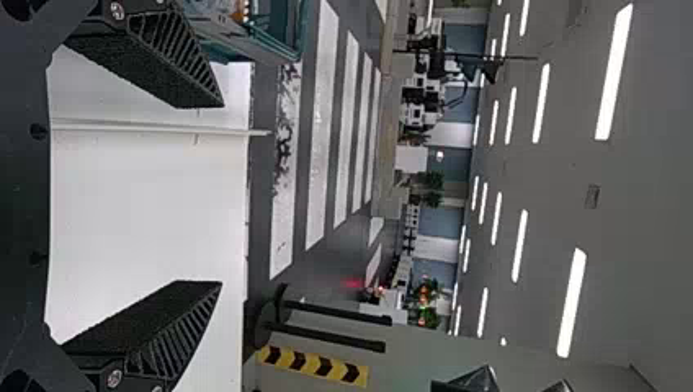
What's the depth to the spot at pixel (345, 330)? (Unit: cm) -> 293cm.
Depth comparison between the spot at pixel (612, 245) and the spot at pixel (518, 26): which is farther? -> The spot at pixel (518, 26).
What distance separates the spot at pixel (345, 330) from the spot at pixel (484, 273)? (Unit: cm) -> 677cm.
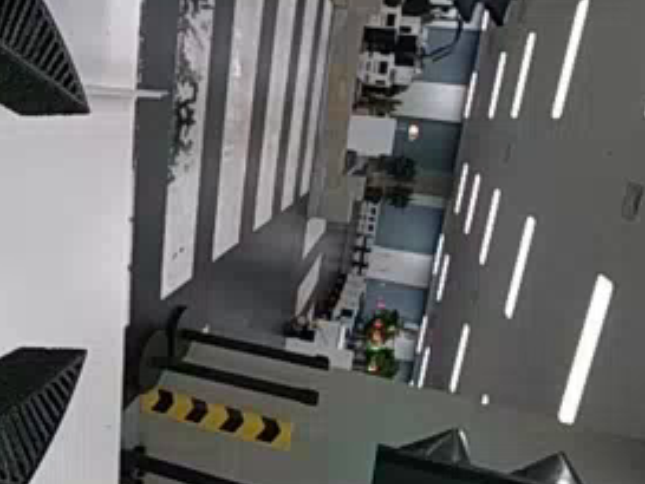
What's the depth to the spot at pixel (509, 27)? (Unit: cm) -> 999cm.
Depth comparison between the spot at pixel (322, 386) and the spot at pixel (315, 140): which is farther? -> The spot at pixel (315, 140).
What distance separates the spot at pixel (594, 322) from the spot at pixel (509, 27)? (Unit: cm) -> 771cm.
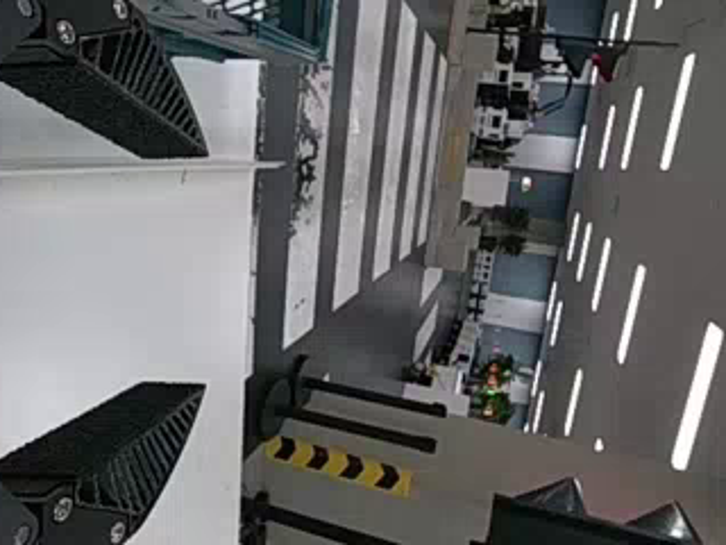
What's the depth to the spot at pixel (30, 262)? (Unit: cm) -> 36cm.
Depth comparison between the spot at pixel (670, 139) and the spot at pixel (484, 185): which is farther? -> The spot at pixel (484, 185).
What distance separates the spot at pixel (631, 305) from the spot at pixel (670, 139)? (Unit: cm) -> 197cm.
